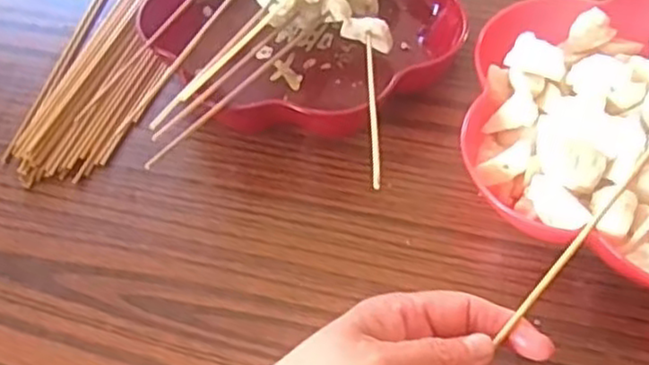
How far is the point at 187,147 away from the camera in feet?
1.451

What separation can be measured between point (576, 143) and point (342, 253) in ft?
0.450

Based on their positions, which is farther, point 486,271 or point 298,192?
point 298,192

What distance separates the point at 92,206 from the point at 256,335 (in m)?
0.132

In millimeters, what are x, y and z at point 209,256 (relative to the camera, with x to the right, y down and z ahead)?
(-65, 42, 399)

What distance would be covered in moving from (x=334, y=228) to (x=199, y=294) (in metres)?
0.084

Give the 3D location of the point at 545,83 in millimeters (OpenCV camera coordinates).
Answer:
(130, -58, 415)

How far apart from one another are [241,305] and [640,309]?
206 mm

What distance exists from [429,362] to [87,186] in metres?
0.245

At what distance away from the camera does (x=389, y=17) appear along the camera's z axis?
0.510 meters

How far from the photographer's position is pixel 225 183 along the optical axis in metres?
0.427

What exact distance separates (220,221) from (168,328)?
0.223 feet

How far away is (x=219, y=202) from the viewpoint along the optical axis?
0.420 m

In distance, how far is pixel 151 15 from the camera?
455mm

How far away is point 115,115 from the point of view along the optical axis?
45.6cm

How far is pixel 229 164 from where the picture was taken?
43.5cm

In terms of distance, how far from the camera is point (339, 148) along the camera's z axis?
1.435ft

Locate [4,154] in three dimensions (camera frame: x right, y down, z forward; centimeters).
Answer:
(-20.3, -1.8, 44.6)

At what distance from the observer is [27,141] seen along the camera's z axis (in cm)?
44.4

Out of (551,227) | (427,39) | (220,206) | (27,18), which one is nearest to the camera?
(551,227)

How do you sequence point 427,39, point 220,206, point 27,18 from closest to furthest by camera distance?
point 220,206 < point 427,39 < point 27,18

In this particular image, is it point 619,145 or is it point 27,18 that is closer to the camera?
point 619,145

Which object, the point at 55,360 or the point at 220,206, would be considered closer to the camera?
the point at 55,360
